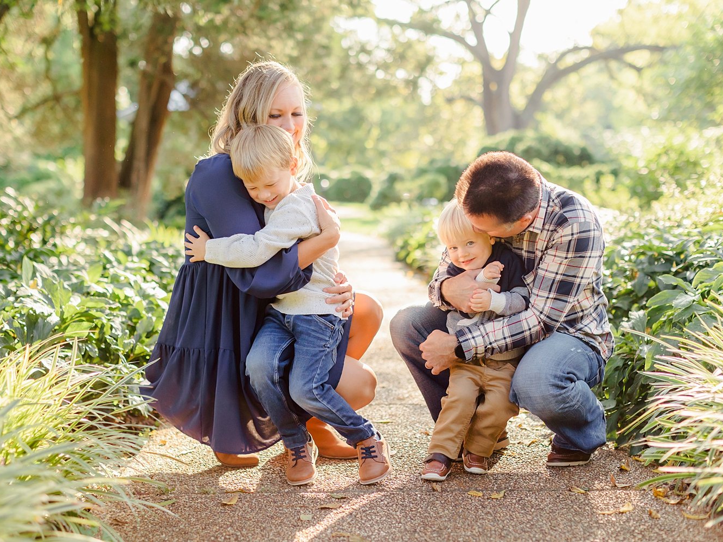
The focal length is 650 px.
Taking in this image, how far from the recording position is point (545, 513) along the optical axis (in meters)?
2.28

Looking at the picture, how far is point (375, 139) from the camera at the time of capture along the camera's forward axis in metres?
41.0

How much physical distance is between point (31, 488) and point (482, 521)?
1427mm

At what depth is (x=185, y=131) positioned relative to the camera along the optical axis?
11.4 meters

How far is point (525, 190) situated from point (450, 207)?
0.34 m

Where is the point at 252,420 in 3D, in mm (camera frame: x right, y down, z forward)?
(-452, 618, 2692)

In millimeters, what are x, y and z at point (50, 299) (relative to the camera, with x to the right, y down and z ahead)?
(-1488, 136, 3094)

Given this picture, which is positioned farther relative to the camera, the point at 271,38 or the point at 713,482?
the point at 271,38

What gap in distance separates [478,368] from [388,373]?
5.79 ft

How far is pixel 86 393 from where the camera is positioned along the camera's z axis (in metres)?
2.67

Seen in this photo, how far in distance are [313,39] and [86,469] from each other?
9.78 metres

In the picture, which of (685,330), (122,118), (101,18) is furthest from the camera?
(122,118)

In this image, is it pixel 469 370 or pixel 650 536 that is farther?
pixel 469 370

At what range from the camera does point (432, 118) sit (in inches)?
1282

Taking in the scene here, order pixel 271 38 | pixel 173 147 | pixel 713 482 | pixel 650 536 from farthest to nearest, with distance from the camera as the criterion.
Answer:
pixel 173 147 → pixel 271 38 → pixel 650 536 → pixel 713 482

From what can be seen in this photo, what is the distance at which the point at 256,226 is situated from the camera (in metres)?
2.53

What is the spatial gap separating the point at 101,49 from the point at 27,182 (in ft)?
53.5

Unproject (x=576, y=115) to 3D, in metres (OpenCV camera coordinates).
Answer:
(15.37, -11.14, 46.96)

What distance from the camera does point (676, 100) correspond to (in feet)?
43.0

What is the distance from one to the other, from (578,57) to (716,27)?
18067mm

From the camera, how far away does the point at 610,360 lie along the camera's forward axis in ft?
9.91

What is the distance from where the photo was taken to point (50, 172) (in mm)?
23514

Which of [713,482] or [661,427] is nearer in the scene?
[713,482]
